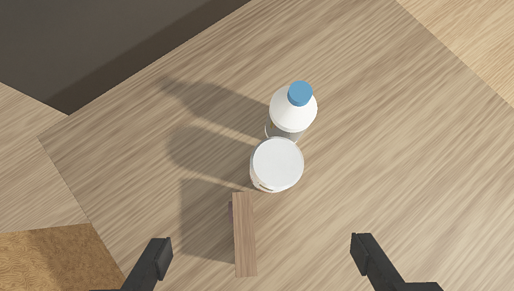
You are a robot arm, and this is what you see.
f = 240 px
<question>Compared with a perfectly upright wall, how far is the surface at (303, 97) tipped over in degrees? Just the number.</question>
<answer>90</answer>
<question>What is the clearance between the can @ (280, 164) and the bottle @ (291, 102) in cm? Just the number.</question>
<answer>1.3</answer>
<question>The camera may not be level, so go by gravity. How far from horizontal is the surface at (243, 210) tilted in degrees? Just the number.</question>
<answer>0</answer>
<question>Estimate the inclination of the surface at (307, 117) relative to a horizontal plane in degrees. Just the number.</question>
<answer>56</answer>
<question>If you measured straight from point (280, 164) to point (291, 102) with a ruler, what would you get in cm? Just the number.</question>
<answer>8.3</answer>
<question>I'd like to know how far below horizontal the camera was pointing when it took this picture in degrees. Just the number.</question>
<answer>76</answer>
